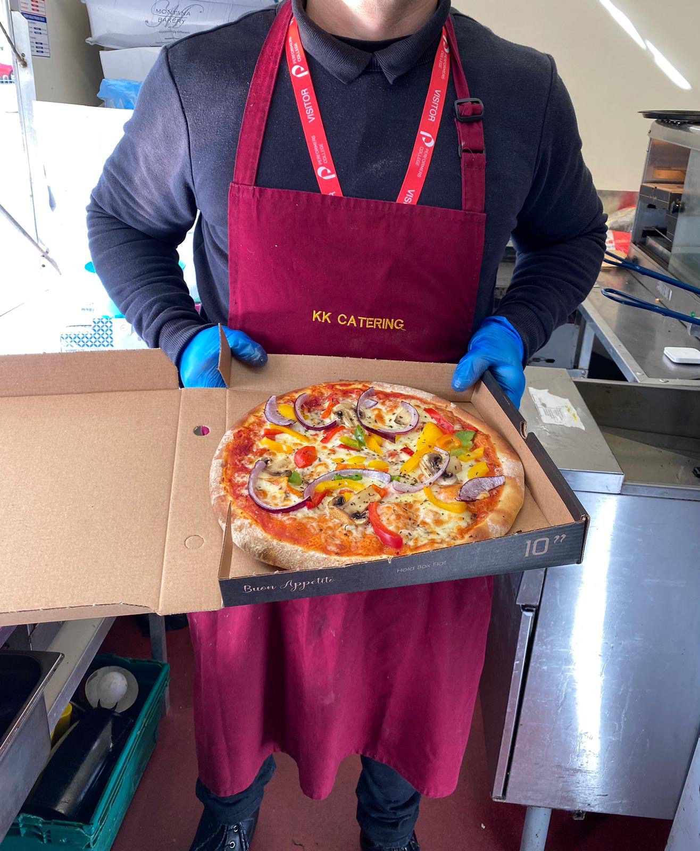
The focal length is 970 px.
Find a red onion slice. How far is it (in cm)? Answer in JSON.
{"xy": [340, 472], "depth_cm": 81.5}
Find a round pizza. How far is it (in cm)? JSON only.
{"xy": [363, 476], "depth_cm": 82.1}
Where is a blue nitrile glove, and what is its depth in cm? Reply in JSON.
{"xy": [494, 357], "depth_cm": 83.3}
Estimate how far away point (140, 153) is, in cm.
83.1
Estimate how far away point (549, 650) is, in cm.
97.2
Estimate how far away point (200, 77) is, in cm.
79.4
